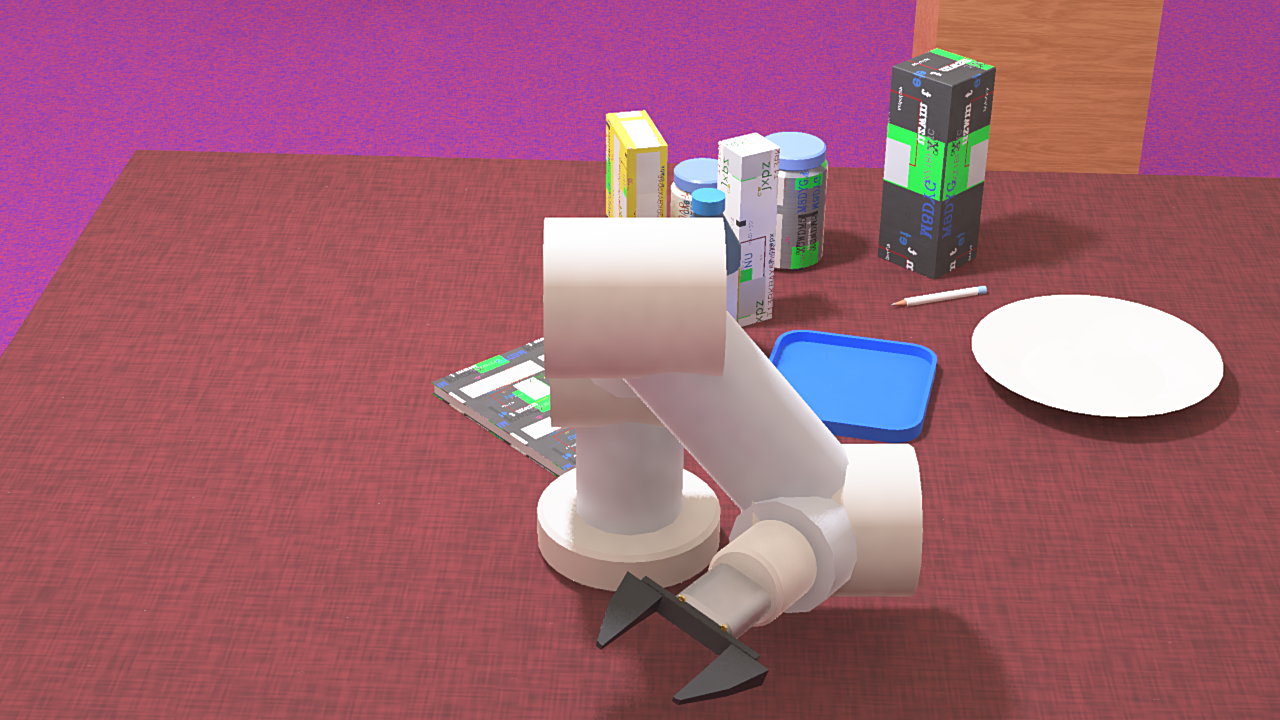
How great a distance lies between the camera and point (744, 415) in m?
1.318

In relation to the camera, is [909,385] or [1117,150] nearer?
[909,385]

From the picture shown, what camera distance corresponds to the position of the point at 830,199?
6.904ft

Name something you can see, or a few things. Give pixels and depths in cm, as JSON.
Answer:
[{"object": "pen", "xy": [942, 296], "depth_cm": 189.9}, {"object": "box", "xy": [935, 162], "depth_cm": 188.7}]

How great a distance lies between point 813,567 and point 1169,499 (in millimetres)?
419

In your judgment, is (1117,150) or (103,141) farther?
(103,141)

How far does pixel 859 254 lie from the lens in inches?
78.35

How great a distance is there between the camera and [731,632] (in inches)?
49.56

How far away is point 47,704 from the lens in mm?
1367

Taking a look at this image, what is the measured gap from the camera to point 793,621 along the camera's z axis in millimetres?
1458

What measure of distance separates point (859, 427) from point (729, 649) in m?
0.469

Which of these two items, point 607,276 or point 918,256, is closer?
point 607,276

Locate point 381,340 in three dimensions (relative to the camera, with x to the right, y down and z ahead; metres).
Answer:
(-0.241, -0.018, 1.825)

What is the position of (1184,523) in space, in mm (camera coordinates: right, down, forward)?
(438, 132, 1575)

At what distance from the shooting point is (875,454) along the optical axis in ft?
4.547

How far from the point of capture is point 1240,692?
54.76 inches

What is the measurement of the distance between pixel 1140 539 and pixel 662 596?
1.569 ft

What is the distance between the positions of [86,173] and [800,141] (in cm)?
222.3
